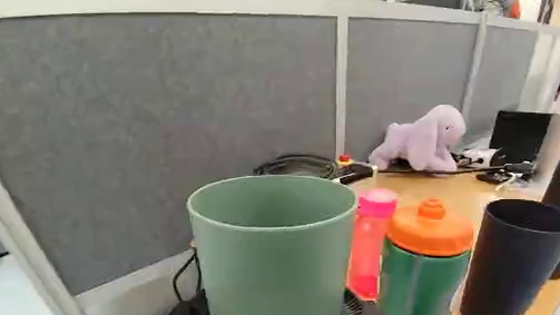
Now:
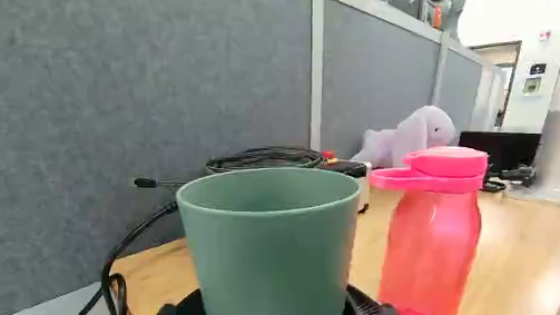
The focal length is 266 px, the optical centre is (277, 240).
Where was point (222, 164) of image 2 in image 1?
[262, 169]
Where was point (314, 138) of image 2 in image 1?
[339, 136]
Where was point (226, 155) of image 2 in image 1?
[266, 161]
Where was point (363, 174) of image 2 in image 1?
[371, 175]
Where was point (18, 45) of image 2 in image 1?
[141, 111]
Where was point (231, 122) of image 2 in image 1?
[270, 137]
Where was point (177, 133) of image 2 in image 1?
[232, 150]
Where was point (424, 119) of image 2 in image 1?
[436, 120]
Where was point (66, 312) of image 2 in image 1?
[168, 269]
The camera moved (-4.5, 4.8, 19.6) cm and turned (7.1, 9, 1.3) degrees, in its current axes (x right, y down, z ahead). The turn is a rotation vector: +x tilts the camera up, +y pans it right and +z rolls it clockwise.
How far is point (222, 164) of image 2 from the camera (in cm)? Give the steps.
Match in image 1: (262, 169)
Lens distortion: small
Corrected for the turn = (262, 169) rotated by (-7.1, -9, -1.3) degrees = (219, 203)
Shift in y = 203 - 164 = 39 px
Pixels from centre = 203 - 240 = -37 px
Depth = (focal length × move down - pixels from centre × move ahead) / shift = (266 × 4.8 - (-37) × 19.6) / 39 = (1276.8 - (-725.2)) / 39 = 2002 / 39 = 51.3 cm
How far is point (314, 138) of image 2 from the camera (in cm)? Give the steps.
Match in image 1: (339, 136)
Lens distortion: small
Corrected for the turn = (339, 136) rotated by (-7.1, -9, -1.3) degrees = (293, 174)
Shift in y = 174 - 138 = 36 px
Pixels from centre = 174 - 240 = -66 px
Depth = (focal length × move down - pixels from centre × move ahead) / shift = (266 × 4.8 - (-66) × 19.6) / 36 = (1276.8 - (-1293.6)) / 36 = 2570.4 / 36 = 71.4 cm
